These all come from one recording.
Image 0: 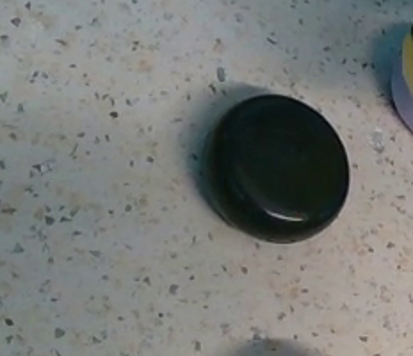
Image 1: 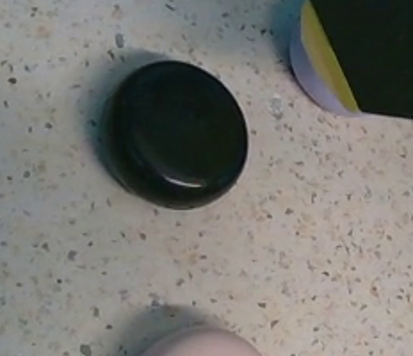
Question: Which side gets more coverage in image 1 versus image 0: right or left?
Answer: right

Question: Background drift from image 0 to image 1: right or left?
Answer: left

